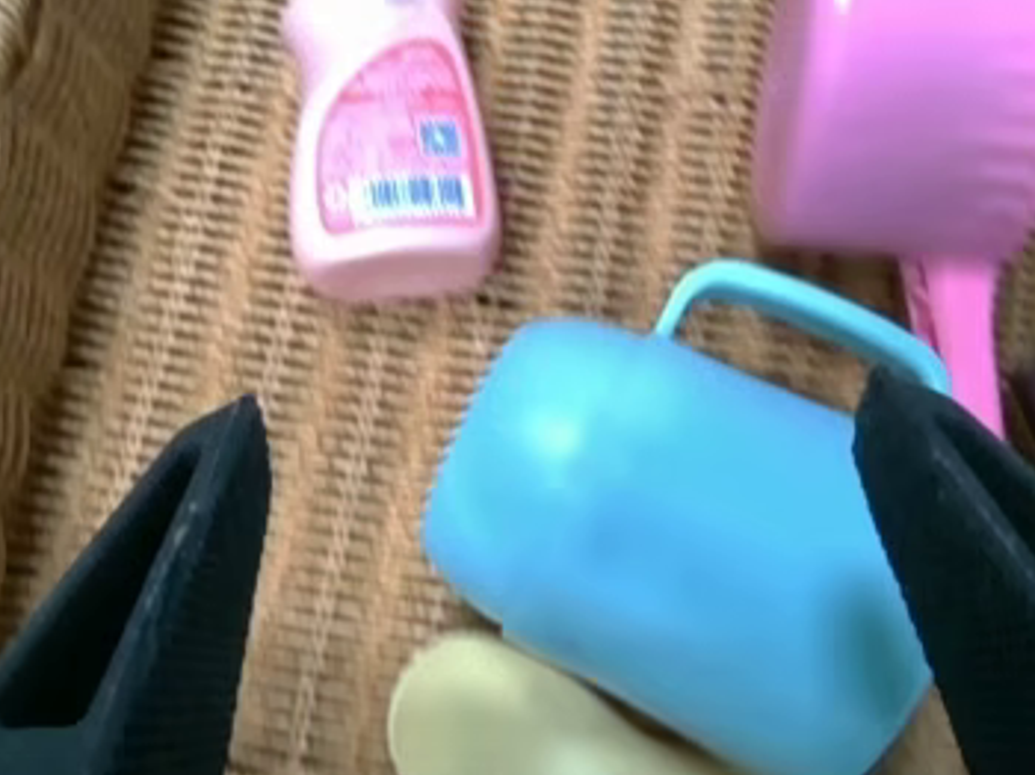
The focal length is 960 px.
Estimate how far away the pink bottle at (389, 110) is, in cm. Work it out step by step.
Real span ~ 4.7 cm
Edges: (300, 115), (478, 107)
Apparent span = sqrt((478 - 300)**2 + (115 - 107)**2) = 178 px
Depth = focal length * real span / apparent span = 960 * 4.7 / 178 = 25.3 cm
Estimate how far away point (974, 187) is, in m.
0.206
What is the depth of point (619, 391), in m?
0.189
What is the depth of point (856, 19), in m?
0.190
